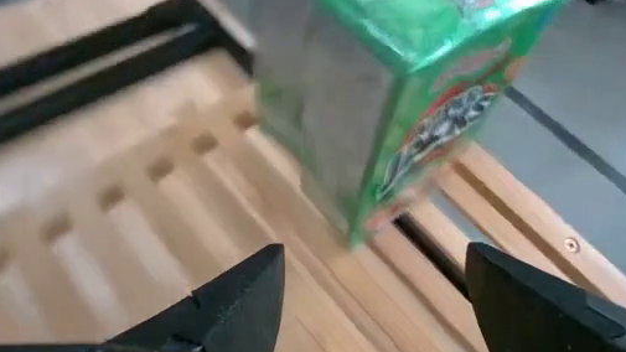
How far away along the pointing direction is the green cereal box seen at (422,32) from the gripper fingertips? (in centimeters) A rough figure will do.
2 cm.
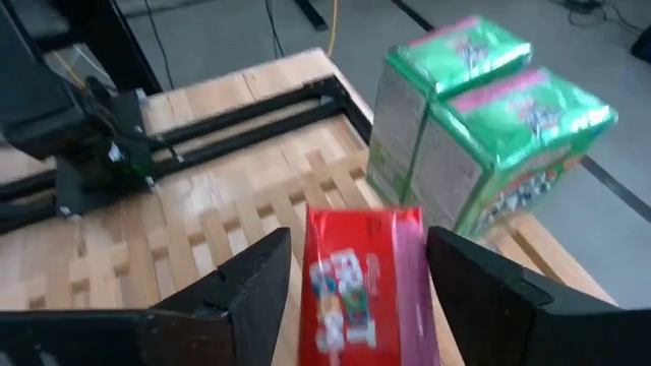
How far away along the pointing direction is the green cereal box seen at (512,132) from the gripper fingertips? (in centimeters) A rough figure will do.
4 cm.
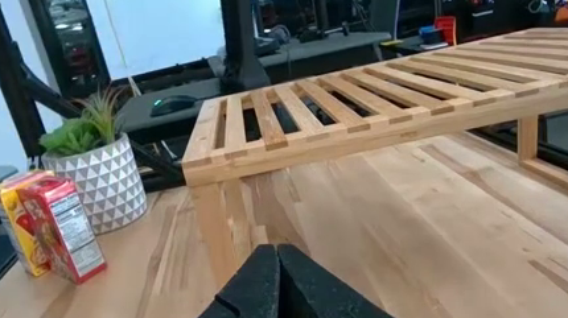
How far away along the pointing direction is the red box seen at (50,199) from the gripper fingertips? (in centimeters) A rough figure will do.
35 cm.
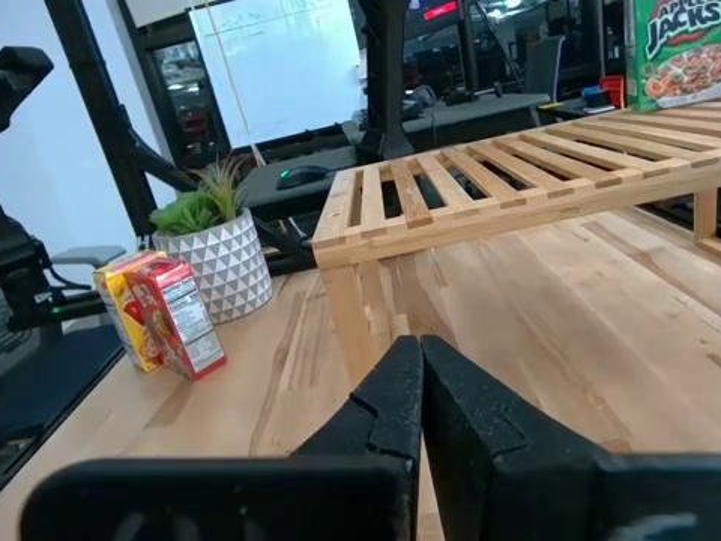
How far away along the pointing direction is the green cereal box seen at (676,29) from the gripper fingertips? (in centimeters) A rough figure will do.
36 cm.
